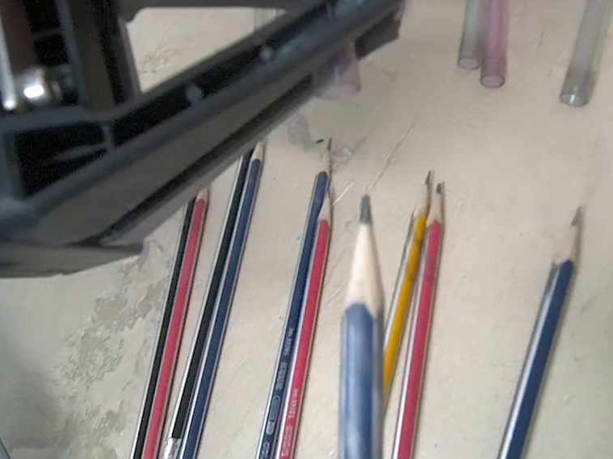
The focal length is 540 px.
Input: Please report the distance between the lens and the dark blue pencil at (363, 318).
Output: about 10.1 centimetres
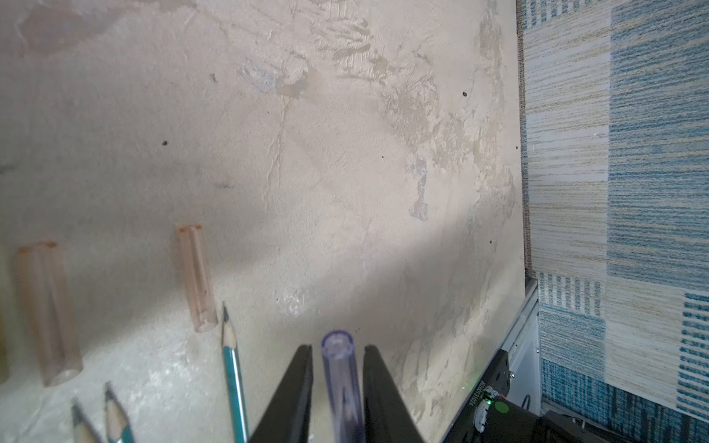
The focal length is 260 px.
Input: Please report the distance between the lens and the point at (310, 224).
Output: about 16.8 centimetres
